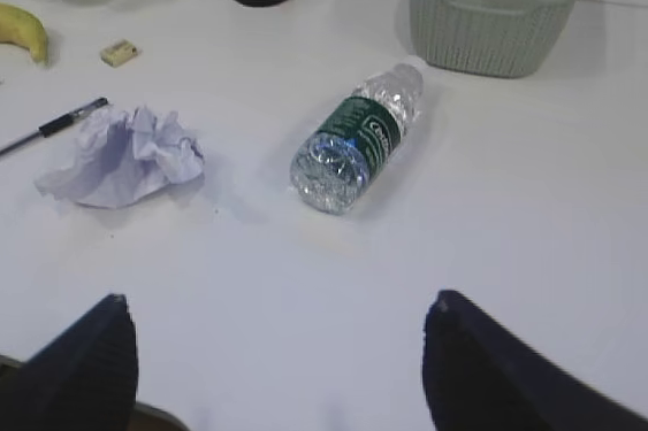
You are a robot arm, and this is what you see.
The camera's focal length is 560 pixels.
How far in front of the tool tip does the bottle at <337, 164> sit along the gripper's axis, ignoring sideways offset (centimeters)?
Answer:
28.9
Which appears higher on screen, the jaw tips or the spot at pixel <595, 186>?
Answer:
the spot at pixel <595, 186>
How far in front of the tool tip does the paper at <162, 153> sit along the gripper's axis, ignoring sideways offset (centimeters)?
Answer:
27.6
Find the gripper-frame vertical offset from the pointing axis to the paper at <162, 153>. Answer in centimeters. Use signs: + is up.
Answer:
-6.8
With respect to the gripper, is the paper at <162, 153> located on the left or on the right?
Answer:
left
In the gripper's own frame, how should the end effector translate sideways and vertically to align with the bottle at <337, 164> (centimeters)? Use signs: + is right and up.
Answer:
[5.1, -8.4]
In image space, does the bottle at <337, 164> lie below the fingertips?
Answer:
no
